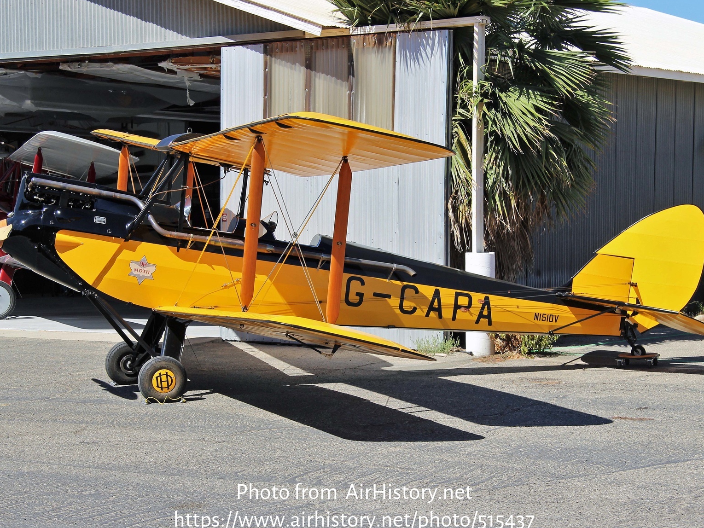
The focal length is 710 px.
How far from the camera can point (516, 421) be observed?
600 cm

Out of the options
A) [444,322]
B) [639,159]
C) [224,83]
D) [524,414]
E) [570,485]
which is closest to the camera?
[570,485]

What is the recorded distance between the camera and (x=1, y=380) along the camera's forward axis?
7588 millimetres

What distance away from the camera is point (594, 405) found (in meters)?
6.53

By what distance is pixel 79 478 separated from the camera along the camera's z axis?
445 cm

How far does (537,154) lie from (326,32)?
3.53 m

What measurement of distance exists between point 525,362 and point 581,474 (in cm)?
456

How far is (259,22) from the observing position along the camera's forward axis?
35.9 feet

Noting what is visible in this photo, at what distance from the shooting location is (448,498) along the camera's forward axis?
13.6 ft

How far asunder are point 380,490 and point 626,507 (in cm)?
140

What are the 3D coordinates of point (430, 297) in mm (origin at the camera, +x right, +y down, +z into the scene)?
(846, 358, 7619)

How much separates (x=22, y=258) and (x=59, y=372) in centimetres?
215

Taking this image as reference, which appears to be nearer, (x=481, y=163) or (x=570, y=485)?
(x=570, y=485)

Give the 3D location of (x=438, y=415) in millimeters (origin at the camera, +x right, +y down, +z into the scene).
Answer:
(768, 1343, 6255)

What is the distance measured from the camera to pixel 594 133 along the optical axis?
10.0 m

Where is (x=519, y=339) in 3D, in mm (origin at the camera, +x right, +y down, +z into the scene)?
(2321, 1049, 9792)

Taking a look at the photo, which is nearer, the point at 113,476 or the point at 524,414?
the point at 113,476

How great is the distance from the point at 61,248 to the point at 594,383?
5554mm

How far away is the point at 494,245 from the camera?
995 cm

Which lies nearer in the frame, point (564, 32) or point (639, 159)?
point (564, 32)

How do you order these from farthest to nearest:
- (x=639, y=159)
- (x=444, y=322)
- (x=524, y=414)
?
(x=639, y=159), (x=444, y=322), (x=524, y=414)

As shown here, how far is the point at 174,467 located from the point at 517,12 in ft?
26.3

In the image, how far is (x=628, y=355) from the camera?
8532 millimetres
